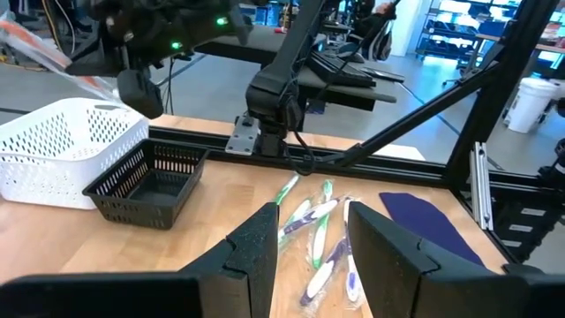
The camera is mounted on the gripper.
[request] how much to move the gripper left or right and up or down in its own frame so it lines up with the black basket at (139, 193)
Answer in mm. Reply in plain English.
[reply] To center the black basket at (139, 193) on the tool axis, the gripper moves 228 millimeters to the left and 134 millimeters down.
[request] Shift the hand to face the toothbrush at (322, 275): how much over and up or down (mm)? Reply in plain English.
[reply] Depth aside, aligning with the toothbrush at (322, 275) needs a move of 33 millimeters to the right and 182 millimeters down.
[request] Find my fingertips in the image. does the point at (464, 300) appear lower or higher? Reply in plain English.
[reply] In the image, the point at (464, 300) appears lower than the fingertips.
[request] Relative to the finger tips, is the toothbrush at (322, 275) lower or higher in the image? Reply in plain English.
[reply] In the image, the toothbrush at (322, 275) appears lower than the finger tips.
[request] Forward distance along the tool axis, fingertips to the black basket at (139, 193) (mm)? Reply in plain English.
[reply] Only counting the approach direction, the black basket at (139, 193) is forward of the fingertip plane by 287 millimeters.
